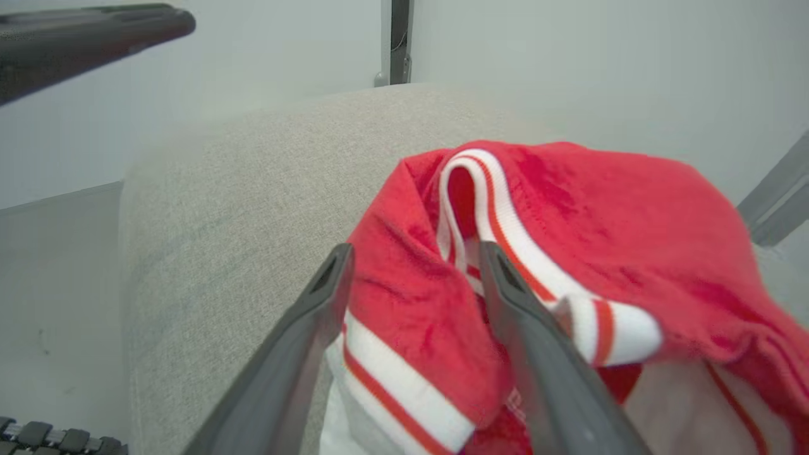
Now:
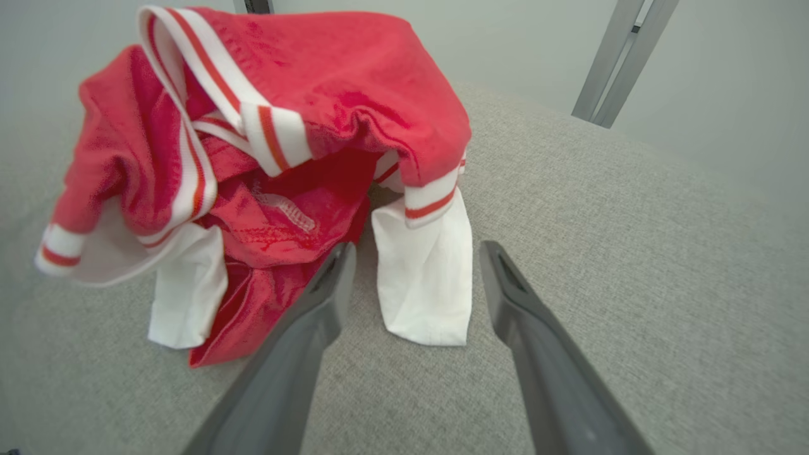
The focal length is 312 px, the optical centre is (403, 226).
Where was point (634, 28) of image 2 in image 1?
out of view
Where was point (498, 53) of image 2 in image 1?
[635, 138]
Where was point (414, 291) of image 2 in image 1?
out of view
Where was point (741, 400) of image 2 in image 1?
out of view
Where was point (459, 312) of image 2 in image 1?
out of view
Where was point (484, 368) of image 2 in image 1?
out of view
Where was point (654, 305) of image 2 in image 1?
out of view
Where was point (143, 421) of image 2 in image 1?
out of view
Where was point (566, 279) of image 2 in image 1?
out of view
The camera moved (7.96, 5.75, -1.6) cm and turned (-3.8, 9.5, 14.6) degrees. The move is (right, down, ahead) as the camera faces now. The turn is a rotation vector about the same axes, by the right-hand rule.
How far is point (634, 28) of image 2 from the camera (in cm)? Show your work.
Same point in image 1: out of view, so can't triangulate
Depth by eye ≈ 47.4 cm
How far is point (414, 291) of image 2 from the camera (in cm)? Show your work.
Same point in image 1: out of view, so can't triangulate
Depth by eye ≈ 14.7 cm
